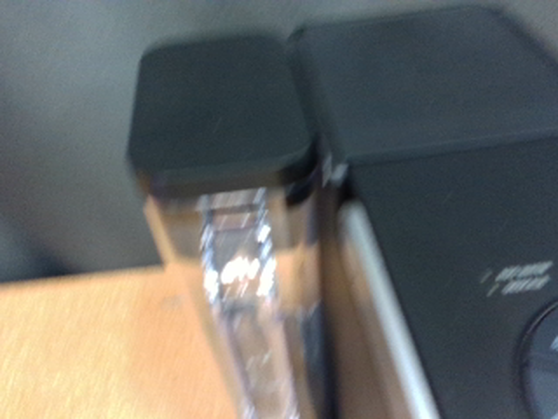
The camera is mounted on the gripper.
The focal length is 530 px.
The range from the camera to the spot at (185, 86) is 9.9in.
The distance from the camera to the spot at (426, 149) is 8.0in.
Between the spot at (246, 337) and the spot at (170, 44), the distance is 6.3in.
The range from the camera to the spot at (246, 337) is 8.7in.
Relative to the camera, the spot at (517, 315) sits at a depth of 5.8in.
